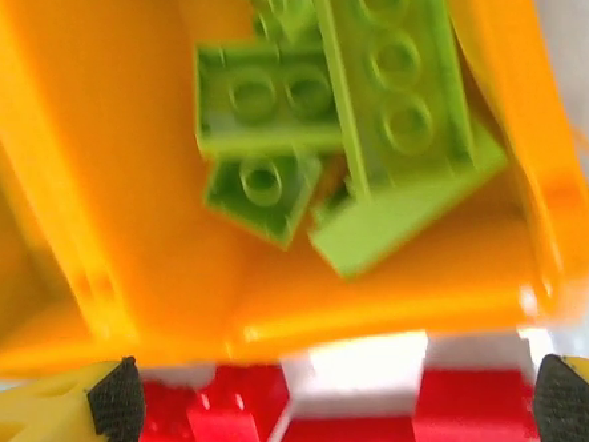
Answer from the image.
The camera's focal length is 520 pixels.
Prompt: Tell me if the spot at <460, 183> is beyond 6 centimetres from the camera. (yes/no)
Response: Yes.

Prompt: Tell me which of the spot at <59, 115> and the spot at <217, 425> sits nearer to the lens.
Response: The spot at <59, 115>.

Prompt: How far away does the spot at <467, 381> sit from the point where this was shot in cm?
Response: 19.9 centimetres.

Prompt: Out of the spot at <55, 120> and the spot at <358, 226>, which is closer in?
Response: The spot at <55, 120>.

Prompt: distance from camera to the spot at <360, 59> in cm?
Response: 12.9 centimetres.

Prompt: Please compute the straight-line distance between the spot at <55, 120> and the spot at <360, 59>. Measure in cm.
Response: 7.9 centimetres.

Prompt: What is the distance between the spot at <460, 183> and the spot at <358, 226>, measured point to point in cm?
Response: 3.4 centimetres.

